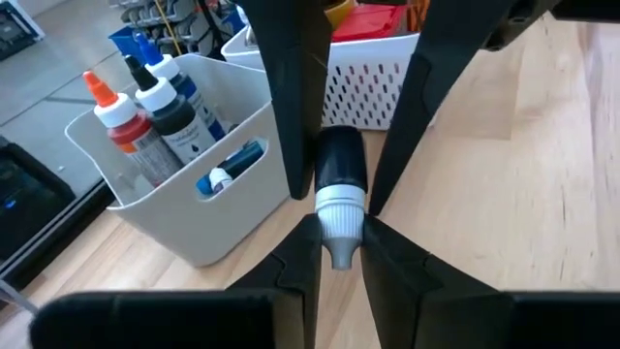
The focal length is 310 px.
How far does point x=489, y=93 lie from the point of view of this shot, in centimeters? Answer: Close to 26.7 cm.
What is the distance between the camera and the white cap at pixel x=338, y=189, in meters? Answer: Roughly 0.105 m from the viewpoint.
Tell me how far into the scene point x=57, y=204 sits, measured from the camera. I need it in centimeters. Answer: Somewhere near 188.1 cm.
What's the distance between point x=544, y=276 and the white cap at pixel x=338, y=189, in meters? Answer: Best guess: 0.132 m.
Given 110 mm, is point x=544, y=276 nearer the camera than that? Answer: No.
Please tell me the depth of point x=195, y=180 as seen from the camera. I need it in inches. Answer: Roughly 7.2 in from the viewpoint.
